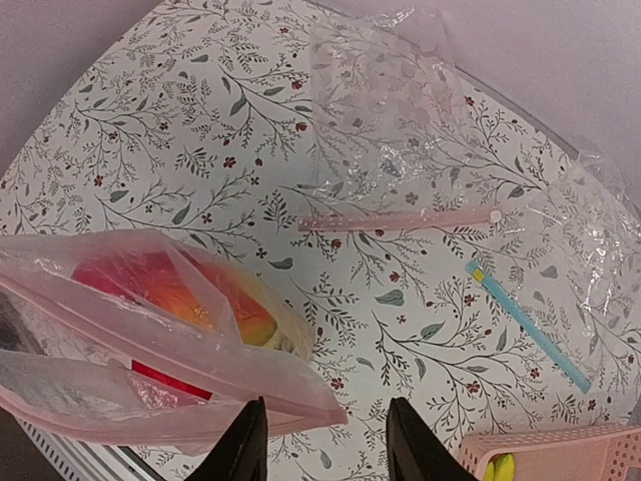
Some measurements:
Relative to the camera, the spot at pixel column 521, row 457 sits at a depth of 32.0 cm.
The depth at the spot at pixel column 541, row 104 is 42.8 cm.
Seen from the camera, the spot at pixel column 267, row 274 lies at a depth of 38.8 cm.
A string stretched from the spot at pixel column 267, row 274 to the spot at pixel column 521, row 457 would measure 39.9 cm.
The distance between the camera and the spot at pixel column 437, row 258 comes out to 39.2 cm.
